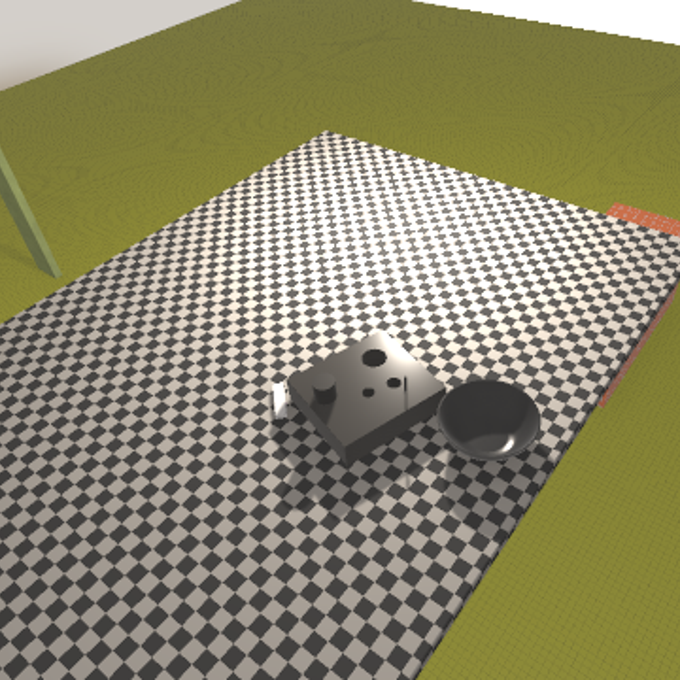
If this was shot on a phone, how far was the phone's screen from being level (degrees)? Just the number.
47
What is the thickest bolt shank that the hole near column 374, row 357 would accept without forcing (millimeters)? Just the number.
45
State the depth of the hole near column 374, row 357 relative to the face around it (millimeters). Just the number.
24
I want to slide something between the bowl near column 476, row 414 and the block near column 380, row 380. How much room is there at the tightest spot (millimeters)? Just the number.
10
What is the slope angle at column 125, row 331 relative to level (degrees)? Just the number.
0
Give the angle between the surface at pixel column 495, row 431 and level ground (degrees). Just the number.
1
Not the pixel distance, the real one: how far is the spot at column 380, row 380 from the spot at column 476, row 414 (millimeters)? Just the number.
170
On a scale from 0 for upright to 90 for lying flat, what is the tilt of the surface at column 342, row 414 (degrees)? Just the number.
90
